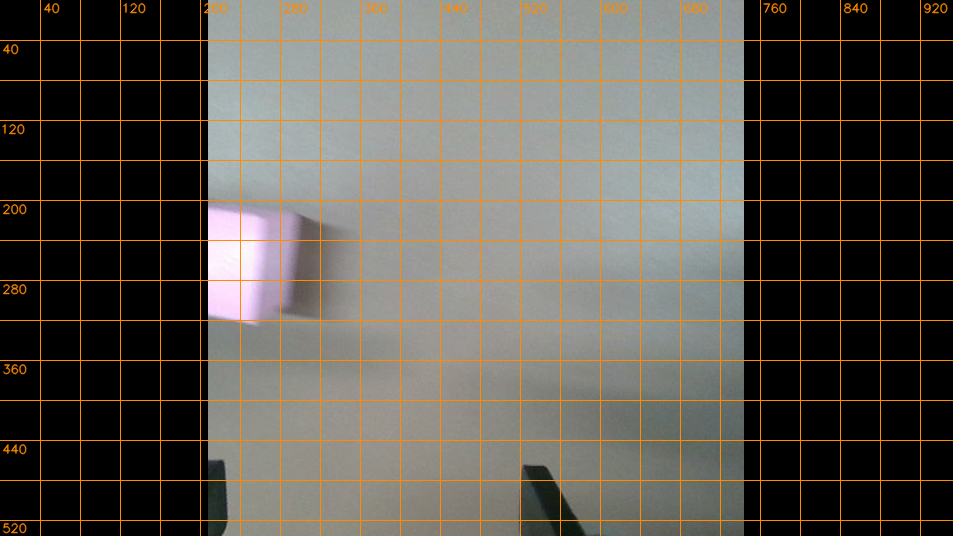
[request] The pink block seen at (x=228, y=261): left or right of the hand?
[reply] left
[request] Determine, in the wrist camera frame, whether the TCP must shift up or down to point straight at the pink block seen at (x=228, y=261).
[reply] up
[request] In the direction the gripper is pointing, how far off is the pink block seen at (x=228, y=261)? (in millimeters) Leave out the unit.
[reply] 133
